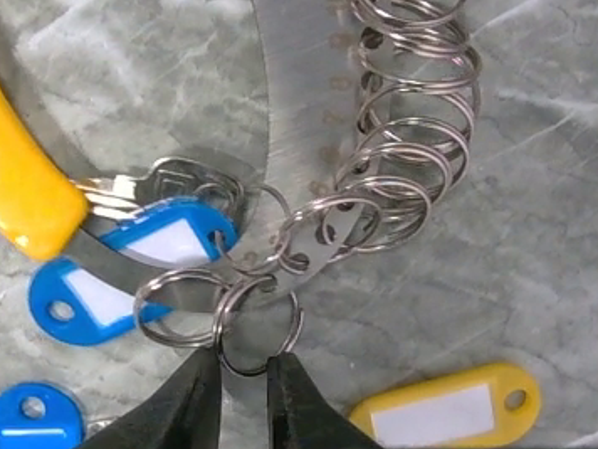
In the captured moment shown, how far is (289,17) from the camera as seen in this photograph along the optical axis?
0.133 metres

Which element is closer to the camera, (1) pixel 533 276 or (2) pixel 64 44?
(2) pixel 64 44

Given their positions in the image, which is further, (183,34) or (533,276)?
(533,276)

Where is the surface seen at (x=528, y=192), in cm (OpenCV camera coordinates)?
(5.0, -0.7, 14.8)

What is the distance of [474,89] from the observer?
13.9cm

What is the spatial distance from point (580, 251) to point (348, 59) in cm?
6.9

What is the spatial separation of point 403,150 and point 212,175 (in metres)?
0.040

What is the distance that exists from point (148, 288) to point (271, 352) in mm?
33

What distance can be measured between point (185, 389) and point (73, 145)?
0.182ft

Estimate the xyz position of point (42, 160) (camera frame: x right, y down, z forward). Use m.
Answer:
(-0.051, -0.013, 0.131)

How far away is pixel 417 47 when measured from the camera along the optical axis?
134 mm

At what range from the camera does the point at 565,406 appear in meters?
0.165

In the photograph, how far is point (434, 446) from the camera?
16.1 cm

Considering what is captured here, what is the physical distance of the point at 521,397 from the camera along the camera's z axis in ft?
0.531

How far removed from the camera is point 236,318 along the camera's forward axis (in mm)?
149

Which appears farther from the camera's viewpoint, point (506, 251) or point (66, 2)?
point (506, 251)

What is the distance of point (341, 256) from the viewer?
0.477ft

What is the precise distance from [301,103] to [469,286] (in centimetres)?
5.7

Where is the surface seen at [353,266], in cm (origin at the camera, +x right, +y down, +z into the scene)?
(1.2, 1.0, 14.8)

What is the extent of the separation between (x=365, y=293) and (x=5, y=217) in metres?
0.078

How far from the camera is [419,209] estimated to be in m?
0.143
